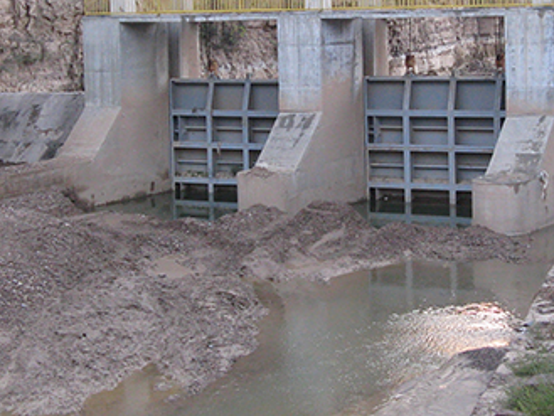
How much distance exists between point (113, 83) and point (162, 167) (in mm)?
2661

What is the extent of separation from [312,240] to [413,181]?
16.1ft

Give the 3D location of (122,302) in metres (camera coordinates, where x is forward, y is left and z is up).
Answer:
(17.51, 2.27, -1.38)

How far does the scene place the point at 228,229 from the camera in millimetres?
23293

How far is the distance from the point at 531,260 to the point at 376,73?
8740 mm

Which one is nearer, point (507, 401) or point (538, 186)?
point (507, 401)

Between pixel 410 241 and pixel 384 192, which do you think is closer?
pixel 410 241

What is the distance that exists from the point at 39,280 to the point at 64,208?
27.5 ft

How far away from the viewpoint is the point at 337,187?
26370 mm

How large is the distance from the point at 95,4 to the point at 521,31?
37.4ft

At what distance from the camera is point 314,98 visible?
26.0 meters

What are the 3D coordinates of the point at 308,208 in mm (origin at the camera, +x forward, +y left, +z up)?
(24051, -672, 4)

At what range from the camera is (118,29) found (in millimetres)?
28578

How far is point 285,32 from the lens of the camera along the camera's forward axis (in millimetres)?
26338

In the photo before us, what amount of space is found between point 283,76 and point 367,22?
2.95 metres

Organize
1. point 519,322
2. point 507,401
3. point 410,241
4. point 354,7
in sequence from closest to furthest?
point 507,401 → point 519,322 → point 410,241 → point 354,7

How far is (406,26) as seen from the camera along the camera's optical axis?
4661 cm

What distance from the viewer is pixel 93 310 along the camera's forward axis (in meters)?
17.1

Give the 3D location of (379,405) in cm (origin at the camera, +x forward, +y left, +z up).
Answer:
(1374, -122, -232)

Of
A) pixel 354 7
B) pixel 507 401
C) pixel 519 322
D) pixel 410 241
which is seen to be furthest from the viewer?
pixel 354 7

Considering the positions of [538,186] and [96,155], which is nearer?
[538,186]

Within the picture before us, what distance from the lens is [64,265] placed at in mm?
19113

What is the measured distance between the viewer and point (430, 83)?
2650 centimetres
